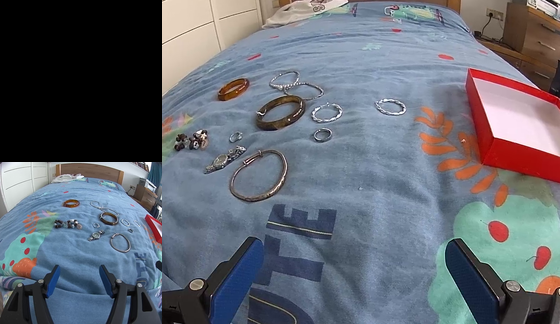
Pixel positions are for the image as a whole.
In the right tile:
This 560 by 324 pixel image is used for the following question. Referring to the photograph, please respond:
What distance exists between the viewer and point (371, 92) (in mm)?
311

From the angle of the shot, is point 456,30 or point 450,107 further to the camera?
point 456,30

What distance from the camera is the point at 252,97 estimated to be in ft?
1.110

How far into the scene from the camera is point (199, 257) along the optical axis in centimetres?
14.4

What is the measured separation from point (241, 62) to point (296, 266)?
611 mm

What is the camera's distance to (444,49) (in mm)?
559

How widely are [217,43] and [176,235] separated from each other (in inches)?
65.56

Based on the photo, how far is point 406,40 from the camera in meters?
0.616

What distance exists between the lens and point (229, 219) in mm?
171

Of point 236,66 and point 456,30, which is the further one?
point 456,30

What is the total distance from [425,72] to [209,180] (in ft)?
1.339

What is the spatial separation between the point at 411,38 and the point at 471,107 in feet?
1.632

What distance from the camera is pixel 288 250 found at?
15.5cm

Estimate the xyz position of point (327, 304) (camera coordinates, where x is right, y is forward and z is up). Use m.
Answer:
(-0.024, 0.127, -0.101)

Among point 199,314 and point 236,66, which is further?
point 236,66

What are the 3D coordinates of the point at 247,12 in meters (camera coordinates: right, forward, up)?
(-1.013, 1.409, 1.395)

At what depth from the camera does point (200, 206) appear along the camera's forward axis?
0.179m
